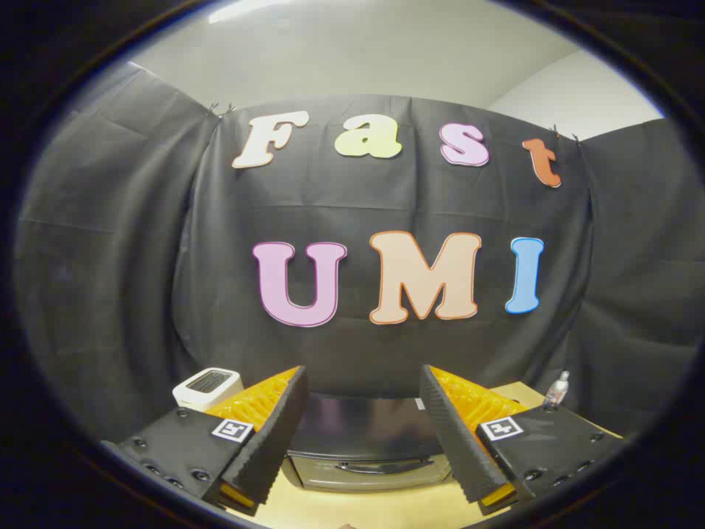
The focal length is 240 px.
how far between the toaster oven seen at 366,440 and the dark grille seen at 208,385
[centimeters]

approx. 44.4 cm

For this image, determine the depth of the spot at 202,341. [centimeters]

approx. 73.8 cm

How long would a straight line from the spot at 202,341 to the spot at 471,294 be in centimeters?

approx. 97.7 cm

